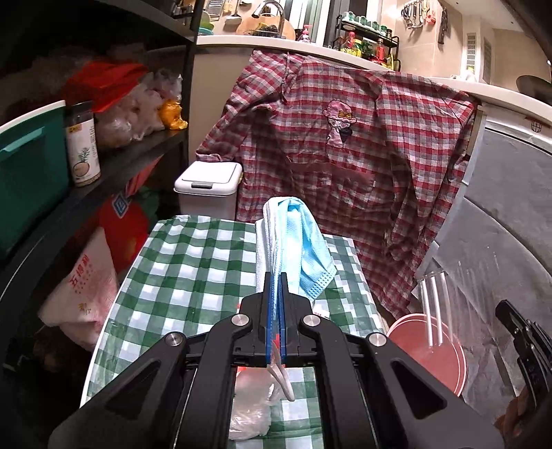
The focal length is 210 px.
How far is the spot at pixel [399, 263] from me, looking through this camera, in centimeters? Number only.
62.3

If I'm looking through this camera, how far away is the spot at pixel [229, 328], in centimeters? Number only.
7.2

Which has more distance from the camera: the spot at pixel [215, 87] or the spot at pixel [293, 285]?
spot at pixel [215, 87]

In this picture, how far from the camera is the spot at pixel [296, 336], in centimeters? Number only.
7.3

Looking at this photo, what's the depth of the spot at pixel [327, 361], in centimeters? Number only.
5.6

